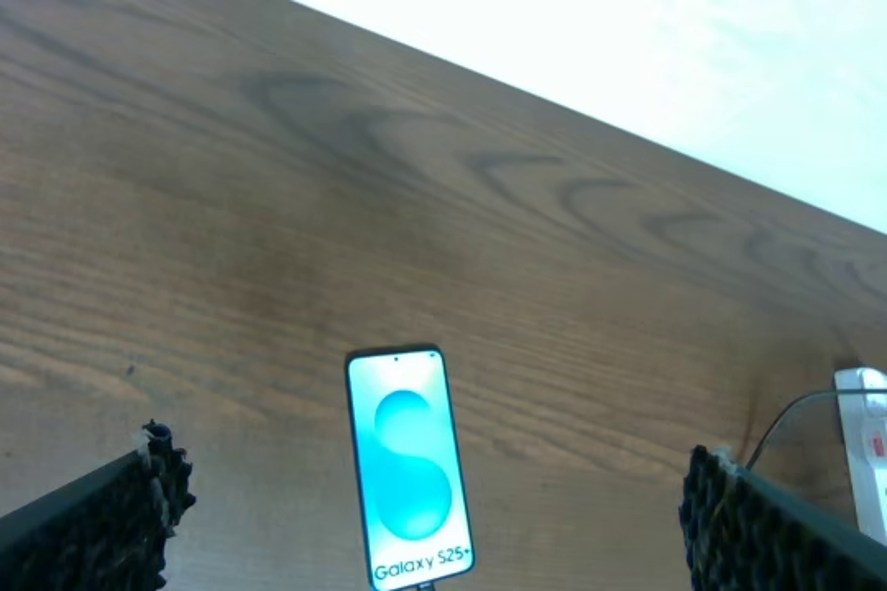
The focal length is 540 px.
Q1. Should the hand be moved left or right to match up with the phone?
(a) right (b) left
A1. b

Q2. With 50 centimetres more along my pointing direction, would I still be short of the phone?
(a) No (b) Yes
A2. a

